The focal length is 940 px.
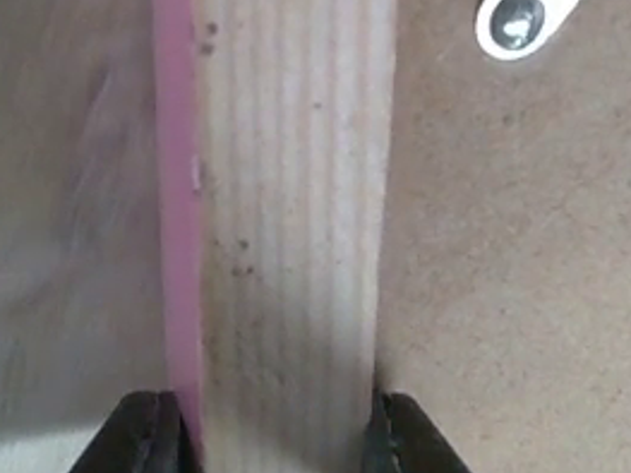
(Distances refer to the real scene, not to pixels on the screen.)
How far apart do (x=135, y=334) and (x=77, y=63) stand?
3.1 cm

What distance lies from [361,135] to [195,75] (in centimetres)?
1.4

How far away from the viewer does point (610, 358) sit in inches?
4.36

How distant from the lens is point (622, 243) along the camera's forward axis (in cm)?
10.3

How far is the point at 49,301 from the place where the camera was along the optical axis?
0.095 meters

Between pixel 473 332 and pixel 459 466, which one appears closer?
pixel 459 466

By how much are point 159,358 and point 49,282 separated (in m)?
0.016

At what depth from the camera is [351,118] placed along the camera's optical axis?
0.234ft

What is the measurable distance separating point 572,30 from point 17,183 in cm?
5.4

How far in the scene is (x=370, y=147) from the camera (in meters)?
0.073

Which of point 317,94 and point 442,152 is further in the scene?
point 442,152

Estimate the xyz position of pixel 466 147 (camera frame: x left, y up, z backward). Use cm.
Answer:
(-1.4, 0.9, -9.1)

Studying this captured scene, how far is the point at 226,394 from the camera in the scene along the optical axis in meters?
0.081

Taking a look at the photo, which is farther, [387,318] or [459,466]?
[387,318]

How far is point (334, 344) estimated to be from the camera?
81mm

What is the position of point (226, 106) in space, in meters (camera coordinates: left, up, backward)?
(0.007, 0.010, -0.068)

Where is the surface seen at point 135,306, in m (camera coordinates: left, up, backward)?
(0.019, -0.007, -0.098)

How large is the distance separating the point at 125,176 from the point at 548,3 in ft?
0.141

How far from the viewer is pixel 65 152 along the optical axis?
0.286 ft

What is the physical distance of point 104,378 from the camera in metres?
0.102
